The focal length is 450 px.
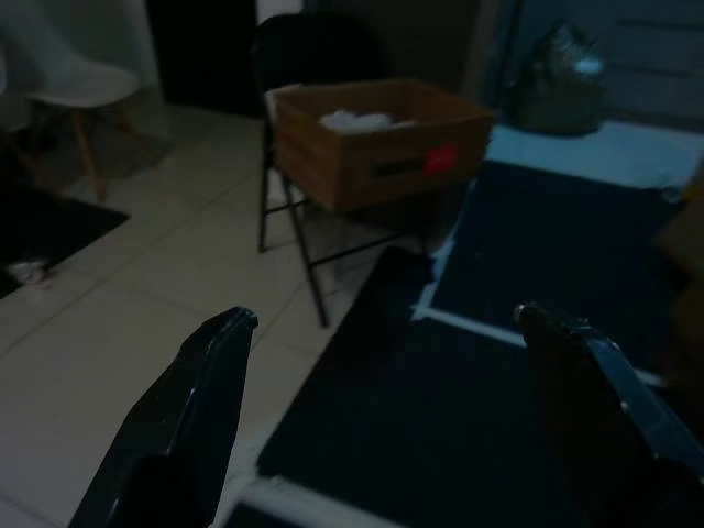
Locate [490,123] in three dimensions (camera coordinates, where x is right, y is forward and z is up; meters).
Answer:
(0.306, 1.034, 0.315)

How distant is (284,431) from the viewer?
94.4 cm

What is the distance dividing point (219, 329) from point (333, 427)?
93.2cm

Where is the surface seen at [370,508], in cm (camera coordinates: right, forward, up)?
(2.5, 84.1, -46.4)

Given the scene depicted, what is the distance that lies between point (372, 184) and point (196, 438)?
0.89 metres

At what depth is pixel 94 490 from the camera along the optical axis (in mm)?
62

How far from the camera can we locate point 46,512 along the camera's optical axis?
83.7 centimetres

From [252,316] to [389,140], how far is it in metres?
0.84

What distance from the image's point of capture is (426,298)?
1.28 meters

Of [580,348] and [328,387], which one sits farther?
[328,387]

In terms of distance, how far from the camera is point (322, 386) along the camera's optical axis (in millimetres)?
1033

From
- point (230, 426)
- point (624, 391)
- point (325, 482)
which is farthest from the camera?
point (325, 482)

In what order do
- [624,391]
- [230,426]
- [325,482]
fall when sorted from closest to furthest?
[624,391], [230,426], [325,482]

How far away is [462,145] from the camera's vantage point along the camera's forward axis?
40.31 inches

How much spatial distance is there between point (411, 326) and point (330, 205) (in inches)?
17.47

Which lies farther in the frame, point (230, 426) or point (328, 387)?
point (328, 387)

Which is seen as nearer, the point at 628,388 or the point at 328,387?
the point at 628,388

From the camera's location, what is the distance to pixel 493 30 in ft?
3.82

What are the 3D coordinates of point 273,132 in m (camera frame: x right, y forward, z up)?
(-0.201, 1.089, 0.311)

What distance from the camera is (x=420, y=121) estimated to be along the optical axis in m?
1.22

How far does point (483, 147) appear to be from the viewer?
3.500ft

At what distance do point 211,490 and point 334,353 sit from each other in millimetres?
1048
